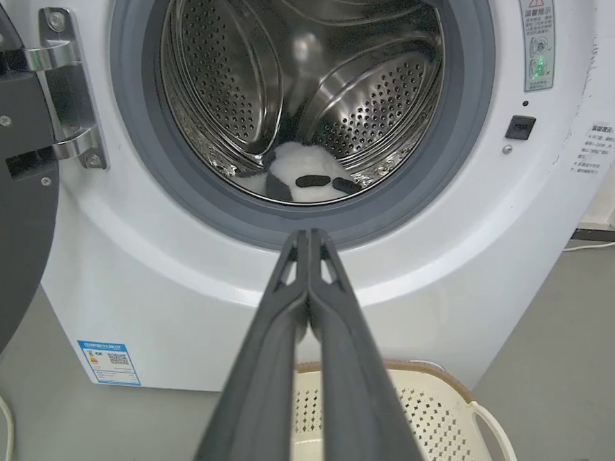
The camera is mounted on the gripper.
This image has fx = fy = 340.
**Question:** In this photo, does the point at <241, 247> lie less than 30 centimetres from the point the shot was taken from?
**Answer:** No.

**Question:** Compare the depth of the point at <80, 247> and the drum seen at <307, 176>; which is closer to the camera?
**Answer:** The point at <80, 247>.

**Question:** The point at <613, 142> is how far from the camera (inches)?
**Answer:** 11.5 inches.

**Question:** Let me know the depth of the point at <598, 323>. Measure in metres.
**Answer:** 0.748 metres.

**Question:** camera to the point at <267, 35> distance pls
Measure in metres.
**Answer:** 0.608 metres.

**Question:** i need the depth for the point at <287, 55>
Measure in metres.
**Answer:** 0.631 metres.

